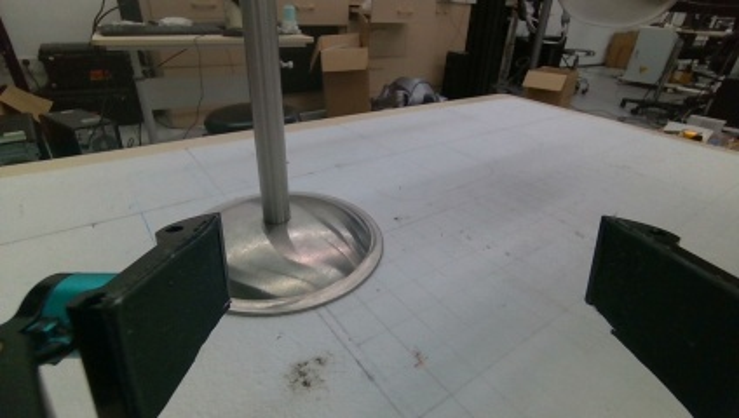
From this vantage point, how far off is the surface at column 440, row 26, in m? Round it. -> 3.09 m or so.
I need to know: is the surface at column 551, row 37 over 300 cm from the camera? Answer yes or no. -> Yes
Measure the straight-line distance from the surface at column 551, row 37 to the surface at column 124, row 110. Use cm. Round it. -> Looks like 370 cm.
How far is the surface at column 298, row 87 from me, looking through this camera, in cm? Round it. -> The camera is 257 cm from the surface at column 298, row 87.
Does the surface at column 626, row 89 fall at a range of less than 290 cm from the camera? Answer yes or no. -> No
